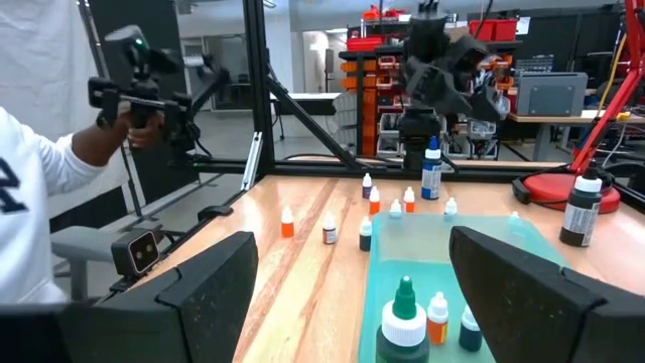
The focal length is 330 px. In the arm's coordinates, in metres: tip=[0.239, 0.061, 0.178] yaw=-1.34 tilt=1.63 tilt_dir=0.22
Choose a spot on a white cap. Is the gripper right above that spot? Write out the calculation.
White cap: pixel (437, 309)
Spot straight below the gripper: below the picture
Gap right in the picture ≈ 0.087 m
Gap up in the picture ≈ 0.146 m
Picture right, in the arm's axes = (cos(yaw), sin(yaw)) = (cos(-1.34), sin(-1.34)) = (0.229, -0.973)
Picture up, in the arm's axes = (-sin(yaw), cos(yaw)) = (0.973, 0.229)
Move = gap right × picture right + gap up × picture up = 0.087 × (0.229, -0.973) + 0.146 × (0.973, 0.229) = (0.162, -0.051) m
New position = tip + move = (0.239, 0.061) + (0.162, -0.051) = (0.401, 0.010) m
Length of the move = √(0.162² + (-0.051)²) = 0.170 m
Lined up (within 0.02 m)? 0.170 ≥ 0.02, so no
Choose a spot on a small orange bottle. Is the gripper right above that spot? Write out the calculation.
Small orange bottle: pixel (287, 216)
Spot straight below the gripper: below the picture
Gap right in the picture ≈ -0.069 m
Gap up in the picture ≈ 0.366 m
Picture right, in the arm's axes = (cos(yaw), sin(yaw)) = (cos(-1.34), sin(-1.34)) = (0.229, -0.973)
Picture up, in the arm's axes = (-sin(yaw), cos(yaw)) = (0.973, 0.229)
Move = gap right × picture right + gap up × picture up = -0.069 × (0.229, -0.973) + 0.366 × (0.973, 0.229) = (0.340, 0.151) m
New position = tip + move = (0.239, 0.061) + (0.340, 0.151) = (0.579, 0.212) m
Length of the move = √(0.340² + 0.151²) = 0.372 m
Lined up (within 0.02 m)? 0.372 ≥ 0.02, so no
